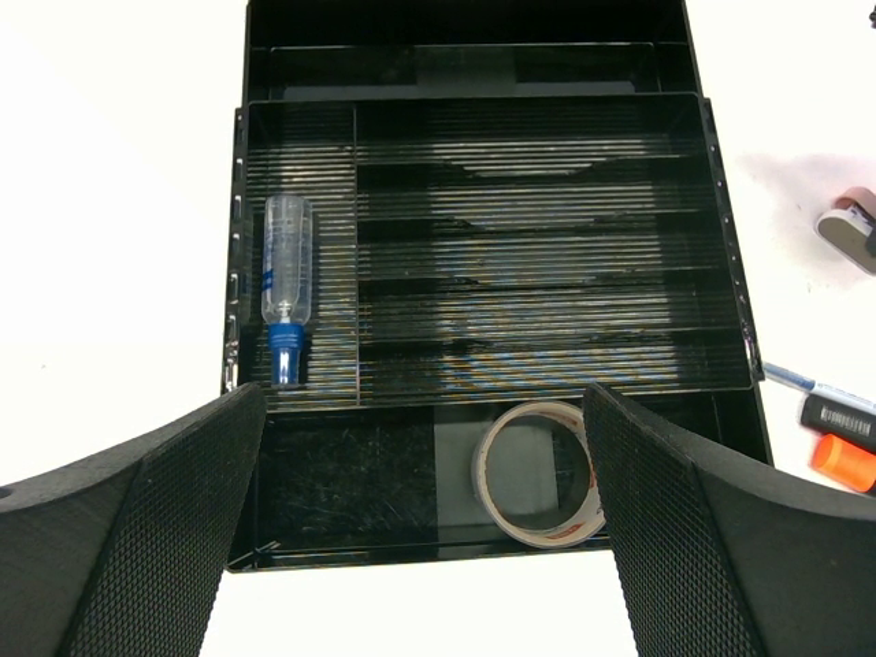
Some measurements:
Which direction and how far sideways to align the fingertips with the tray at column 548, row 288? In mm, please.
About 82mm to the right, I think.
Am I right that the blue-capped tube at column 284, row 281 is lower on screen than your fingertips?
No.
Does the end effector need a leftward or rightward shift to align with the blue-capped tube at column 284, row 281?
Easy: left.
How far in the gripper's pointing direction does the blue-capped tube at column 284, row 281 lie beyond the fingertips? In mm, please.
Roughly 177mm.
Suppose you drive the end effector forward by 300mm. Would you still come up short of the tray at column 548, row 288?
No
